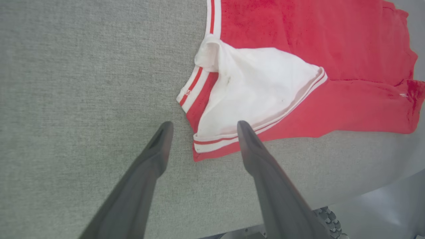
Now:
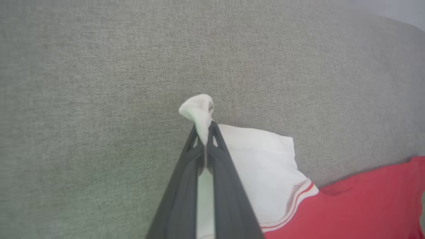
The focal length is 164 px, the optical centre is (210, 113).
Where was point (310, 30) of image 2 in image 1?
out of view
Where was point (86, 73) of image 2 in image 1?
out of view
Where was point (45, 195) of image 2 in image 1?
out of view
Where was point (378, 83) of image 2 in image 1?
out of view
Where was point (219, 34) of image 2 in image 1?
out of view
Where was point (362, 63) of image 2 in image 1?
out of view
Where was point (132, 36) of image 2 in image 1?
out of view
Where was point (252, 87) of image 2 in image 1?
out of view
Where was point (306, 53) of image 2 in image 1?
out of view
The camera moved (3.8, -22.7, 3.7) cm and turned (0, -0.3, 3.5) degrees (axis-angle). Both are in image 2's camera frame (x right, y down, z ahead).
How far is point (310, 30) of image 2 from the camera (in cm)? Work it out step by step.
Match in image 1: out of view, so can't triangulate
Depth by eye ≈ 21.9 cm
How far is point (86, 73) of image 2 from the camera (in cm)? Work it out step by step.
Match in image 1: out of view, so can't triangulate
Depth by eye ≈ 13.2 cm
